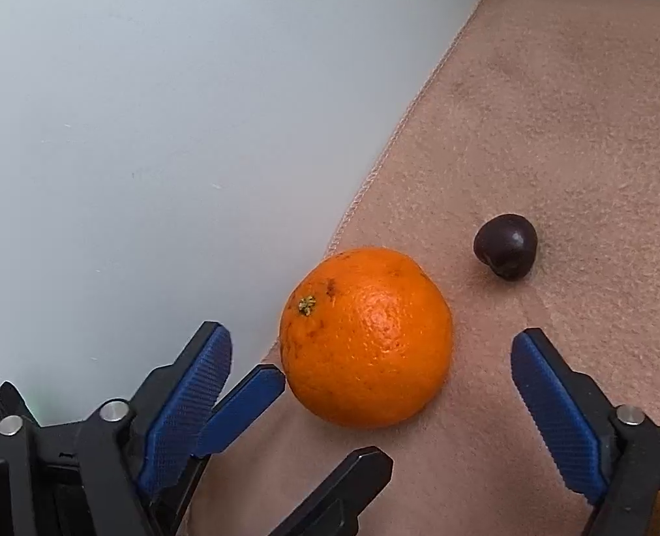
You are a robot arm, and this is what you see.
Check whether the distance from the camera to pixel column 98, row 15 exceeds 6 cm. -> yes
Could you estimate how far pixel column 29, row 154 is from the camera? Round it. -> roughly 13 cm
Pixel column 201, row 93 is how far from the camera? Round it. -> roughly 15 cm
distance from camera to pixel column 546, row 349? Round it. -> roughly 9 cm
